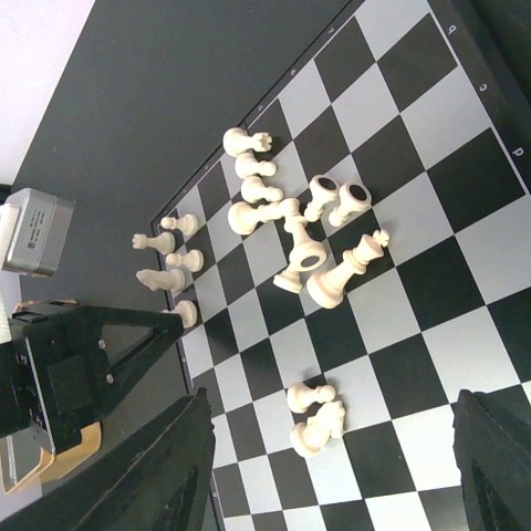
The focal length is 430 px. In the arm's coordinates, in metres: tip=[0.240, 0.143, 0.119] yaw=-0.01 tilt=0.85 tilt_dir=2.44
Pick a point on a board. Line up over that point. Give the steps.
Board: at (483, 298)
Going straight down, the gripper lands at: (495, 361)
Error right in the picture: about -0.004 m
Error up in the picture: about 0.025 m
Picture right, in the arm's axes = (cos(yaw), sin(yaw)) = (cos(-0.01), sin(-0.01)) = (1.000, -0.010)
Picture up, in the arm's axes = (-sin(yaw), cos(yaw)) = (0.010, 1.000)
Move = error right * picture right + error up * picture up = -0.004 * (1.000, -0.010) + 0.025 * (0.010, 1.000) = (-0.004, 0.025) m
Target = tip + move = (0.240, 0.143) + (-0.004, 0.025) = (0.236, 0.168) m
Length of the move = sqrt((-0.004)^2 + 0.025^2) = 0.025 m
Lined up before the move (within 0.02 m)? 0.025 >= 0.02, so no
